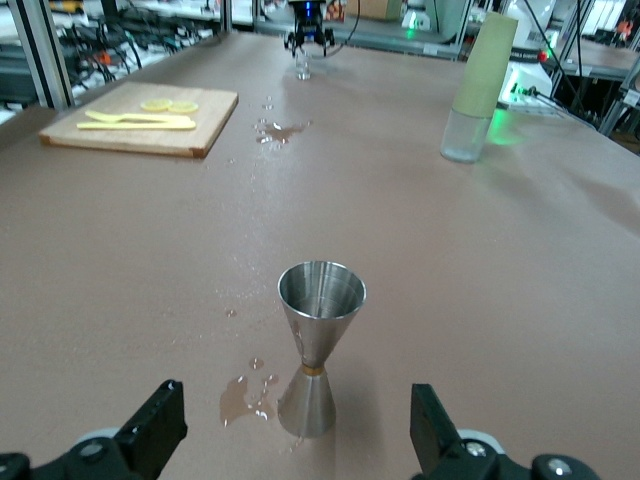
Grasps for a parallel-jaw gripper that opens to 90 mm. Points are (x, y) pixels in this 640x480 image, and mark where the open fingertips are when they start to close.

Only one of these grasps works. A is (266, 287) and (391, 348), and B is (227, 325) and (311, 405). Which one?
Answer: A

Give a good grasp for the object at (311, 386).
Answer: [[258, 317], [375, 333]]

